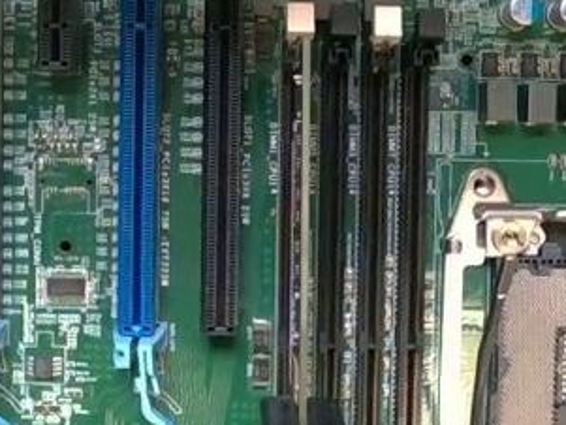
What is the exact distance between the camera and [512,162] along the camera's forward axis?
0.640 feet

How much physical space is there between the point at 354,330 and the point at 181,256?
0.05m

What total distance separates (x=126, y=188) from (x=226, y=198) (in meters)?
0.03

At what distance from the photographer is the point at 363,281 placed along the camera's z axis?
0.19 m

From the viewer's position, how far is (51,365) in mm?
192

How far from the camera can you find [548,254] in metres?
0.20

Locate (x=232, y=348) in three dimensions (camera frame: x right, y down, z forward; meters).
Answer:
(-0.013, 0.035, 0.195)

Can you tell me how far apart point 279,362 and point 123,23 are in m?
0.10

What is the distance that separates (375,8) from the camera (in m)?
0.17

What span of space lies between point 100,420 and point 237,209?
0.07m

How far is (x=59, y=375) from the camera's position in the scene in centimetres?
19.3

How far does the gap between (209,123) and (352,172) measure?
0.127 ft

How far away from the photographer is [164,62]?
7.32 inches

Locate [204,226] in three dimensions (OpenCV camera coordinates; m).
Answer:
(-0.020, 0.003, 0.189)

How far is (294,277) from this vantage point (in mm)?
194

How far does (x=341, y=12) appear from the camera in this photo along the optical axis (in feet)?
0.56

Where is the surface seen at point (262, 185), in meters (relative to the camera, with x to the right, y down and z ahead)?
(-0.005, -0.007, 0.191)

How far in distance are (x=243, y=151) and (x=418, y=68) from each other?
1.92 inches
